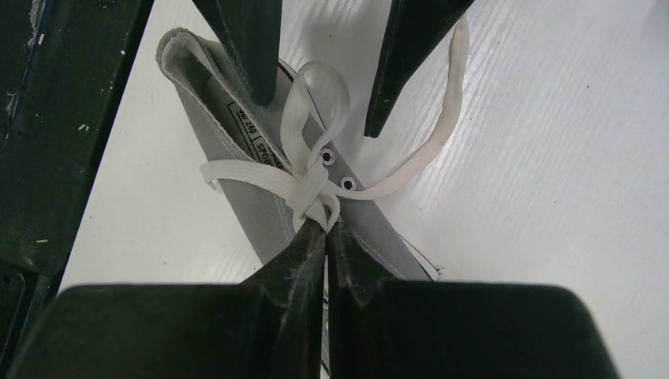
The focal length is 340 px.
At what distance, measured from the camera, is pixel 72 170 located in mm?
238

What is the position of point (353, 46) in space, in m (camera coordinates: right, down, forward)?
(0.013, -0.084, 0.200)

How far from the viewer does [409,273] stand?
6.95 inches

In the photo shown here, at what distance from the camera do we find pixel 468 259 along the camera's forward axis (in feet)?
0.670

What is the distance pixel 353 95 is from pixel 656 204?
17.9 centimetres

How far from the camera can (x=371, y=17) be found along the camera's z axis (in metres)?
0.197

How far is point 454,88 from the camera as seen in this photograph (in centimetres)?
19.4

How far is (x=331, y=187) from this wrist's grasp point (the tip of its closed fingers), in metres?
0.020

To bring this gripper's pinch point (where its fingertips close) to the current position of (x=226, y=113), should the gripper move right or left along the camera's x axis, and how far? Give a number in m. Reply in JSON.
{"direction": "left", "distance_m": 0.047}

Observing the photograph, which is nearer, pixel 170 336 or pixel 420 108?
pixel 170 336

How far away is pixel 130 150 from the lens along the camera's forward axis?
0.753 ft

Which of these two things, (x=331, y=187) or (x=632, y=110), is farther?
(x=632, y=110)

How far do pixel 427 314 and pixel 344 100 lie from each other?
180 mm

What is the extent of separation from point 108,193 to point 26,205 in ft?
0.224

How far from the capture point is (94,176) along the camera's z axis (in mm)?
237

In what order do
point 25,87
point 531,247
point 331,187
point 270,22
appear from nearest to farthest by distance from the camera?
point 270,22 < point 331,187 < point 531,247 < point 25,87

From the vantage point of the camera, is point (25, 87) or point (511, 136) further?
point (25, 87)

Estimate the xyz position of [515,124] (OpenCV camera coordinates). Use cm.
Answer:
(10.4, -3.6, 19.2)

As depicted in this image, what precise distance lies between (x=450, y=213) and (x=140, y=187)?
205mm

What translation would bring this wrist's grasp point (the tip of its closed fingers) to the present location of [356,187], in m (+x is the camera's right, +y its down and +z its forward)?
(0.015, -0.019, 0.023)

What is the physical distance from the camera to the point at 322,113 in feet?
0.672

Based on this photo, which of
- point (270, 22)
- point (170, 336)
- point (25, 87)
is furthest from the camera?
point (25, 87)

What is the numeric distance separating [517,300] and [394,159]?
0.175 meters

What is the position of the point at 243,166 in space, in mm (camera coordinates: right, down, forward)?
(-40, -10, 155)

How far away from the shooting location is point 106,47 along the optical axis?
22.4cm

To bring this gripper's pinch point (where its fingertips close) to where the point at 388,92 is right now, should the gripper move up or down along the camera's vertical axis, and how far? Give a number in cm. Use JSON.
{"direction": "up", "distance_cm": 5.1}

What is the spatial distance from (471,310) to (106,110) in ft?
0.874
